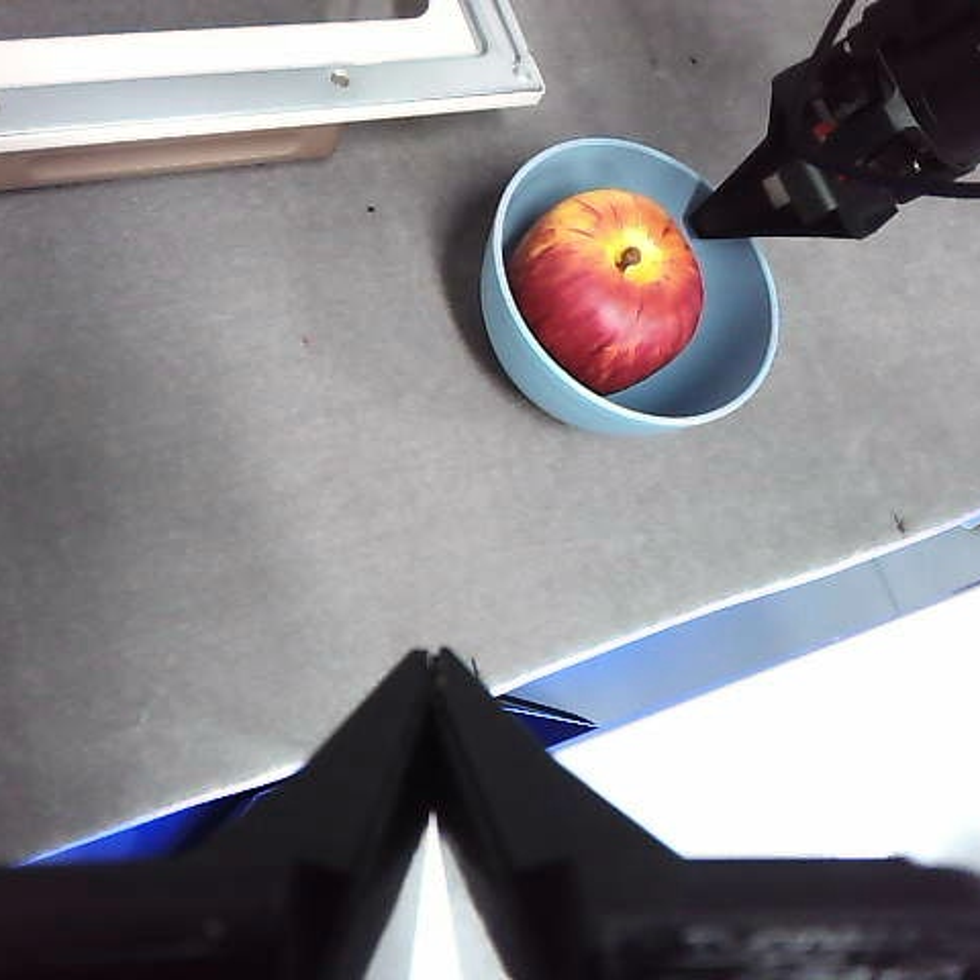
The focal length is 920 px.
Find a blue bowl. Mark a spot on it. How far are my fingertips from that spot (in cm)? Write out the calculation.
Where the fingertips would meet: pixel (437, 714), depth ≈ 12.3 cm
Blue bowl: pixel (711, 378), depth ≈ 35.8 cm
Forward = object depth − fingertip depth = 35.8 − 12.3 = 23.5 cm
Right of the fingertips ≈ 10.8 cm
Down from the fingertips ≈ -7.3 cm
Straight-line distance = √(forward² + right² + down²) = √(23.5² + 10.8² + (-7.3)²) = 26.9 cm
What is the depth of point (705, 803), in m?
0.377
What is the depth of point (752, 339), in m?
0.355
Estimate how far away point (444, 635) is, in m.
0.339
